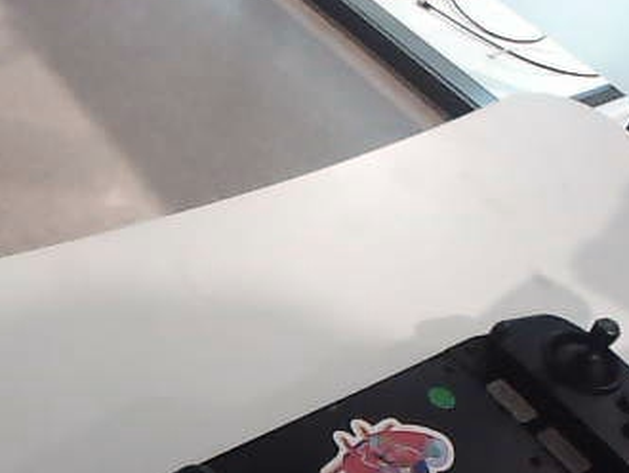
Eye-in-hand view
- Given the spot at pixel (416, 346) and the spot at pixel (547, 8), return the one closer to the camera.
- the spot at pixel (416, 346)
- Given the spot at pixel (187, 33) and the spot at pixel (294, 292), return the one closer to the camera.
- the spot at pixel (294, 292)
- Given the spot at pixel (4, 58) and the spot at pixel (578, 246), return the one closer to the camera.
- the spot at pixel (578, 246)
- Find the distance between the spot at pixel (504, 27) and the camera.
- roughly 2.13 m
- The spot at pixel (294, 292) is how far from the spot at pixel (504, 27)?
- roughly 1.87 m
